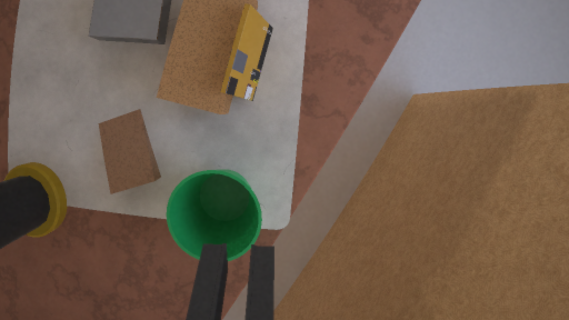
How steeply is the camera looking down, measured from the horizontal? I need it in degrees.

82 degrees.

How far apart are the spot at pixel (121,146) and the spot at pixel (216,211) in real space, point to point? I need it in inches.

4.9 inches.

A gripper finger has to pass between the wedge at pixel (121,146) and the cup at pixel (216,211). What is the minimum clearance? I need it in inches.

1.6 inches.

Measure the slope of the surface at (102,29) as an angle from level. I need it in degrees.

0 degrees.

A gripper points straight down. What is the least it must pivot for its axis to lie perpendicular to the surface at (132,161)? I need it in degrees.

18 degrees.

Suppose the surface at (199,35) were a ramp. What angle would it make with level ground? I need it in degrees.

0 degrees.

